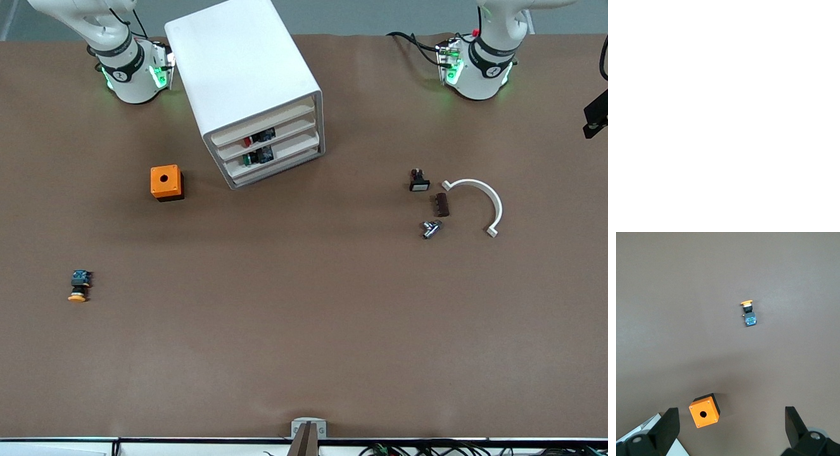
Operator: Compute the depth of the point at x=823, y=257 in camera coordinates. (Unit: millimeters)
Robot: About 541 mm.
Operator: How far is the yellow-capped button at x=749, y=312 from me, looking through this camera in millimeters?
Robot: About 561 mm.
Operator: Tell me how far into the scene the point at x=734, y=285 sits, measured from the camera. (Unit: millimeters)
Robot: About 584 mm.
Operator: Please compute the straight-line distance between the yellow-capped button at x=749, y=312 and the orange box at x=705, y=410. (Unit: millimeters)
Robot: About 337 mm.
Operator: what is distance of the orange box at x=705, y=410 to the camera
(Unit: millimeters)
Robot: About 573 mm.
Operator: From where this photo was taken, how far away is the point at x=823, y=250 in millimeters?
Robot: About 539 mm.
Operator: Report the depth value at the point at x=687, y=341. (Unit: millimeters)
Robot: About 622 mm.
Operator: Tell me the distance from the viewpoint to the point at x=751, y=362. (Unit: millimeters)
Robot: About 603 mm.
